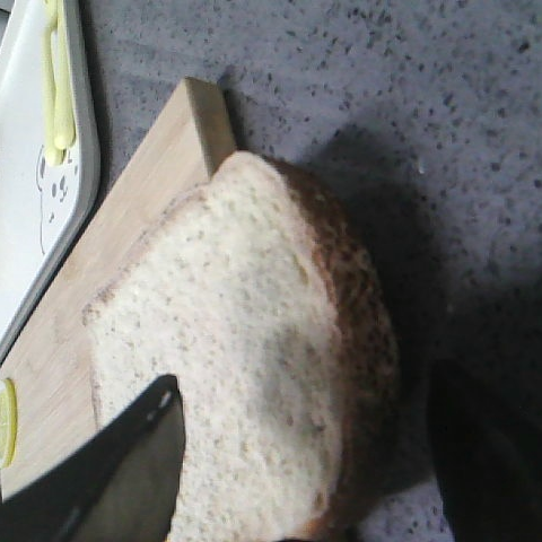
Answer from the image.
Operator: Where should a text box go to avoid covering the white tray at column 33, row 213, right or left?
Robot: right
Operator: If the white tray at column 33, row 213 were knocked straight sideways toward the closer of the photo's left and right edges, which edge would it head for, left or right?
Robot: left
